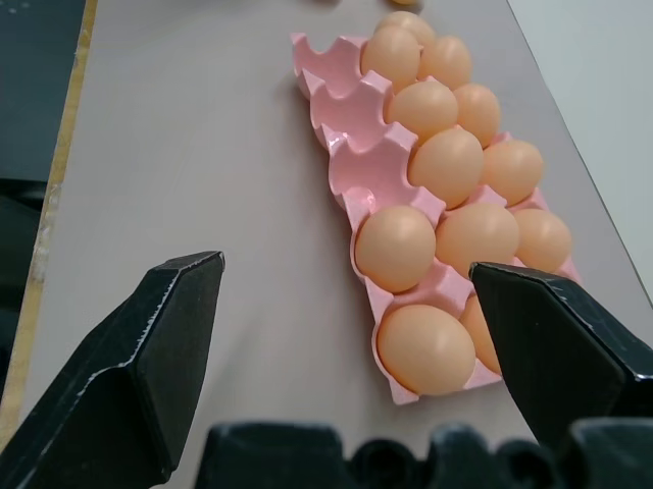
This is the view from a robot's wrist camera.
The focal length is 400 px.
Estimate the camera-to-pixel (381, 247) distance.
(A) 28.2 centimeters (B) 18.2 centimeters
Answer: (B)
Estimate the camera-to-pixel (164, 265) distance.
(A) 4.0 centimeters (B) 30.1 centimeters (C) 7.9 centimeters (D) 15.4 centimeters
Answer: (C)
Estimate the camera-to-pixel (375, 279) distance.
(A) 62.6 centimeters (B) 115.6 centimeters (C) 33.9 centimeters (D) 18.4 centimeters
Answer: (D)
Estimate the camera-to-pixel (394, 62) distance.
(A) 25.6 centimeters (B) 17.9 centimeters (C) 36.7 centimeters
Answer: (A)
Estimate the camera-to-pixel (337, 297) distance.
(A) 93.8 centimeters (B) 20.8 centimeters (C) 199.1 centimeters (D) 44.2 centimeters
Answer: (B)
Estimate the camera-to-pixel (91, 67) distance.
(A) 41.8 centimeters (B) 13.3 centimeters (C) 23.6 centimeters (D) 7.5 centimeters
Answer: (C)
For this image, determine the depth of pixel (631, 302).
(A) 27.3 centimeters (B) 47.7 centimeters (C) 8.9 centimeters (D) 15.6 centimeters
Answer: (A)
